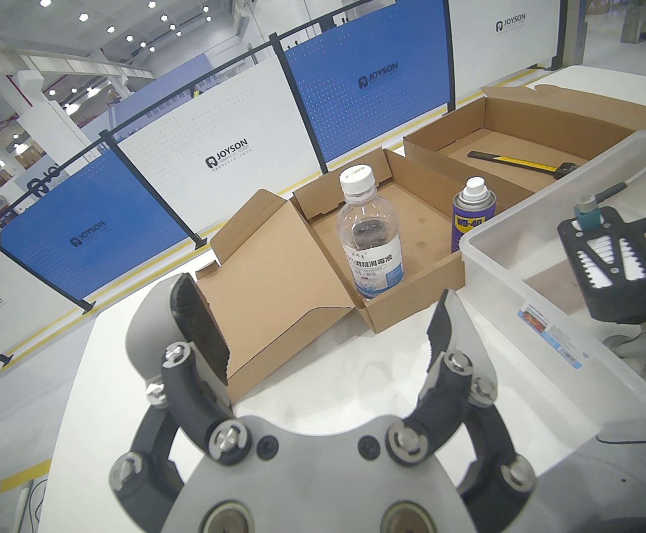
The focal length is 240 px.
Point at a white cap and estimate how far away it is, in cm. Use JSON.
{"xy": [357, 180], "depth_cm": 21.0}
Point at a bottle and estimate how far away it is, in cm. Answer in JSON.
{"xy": [366, 222], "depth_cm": 23.3}
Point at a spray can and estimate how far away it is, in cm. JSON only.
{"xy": [474, 204], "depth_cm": 26.0}
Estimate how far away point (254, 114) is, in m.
2.00
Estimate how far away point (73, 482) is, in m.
0.31
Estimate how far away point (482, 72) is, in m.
2.27
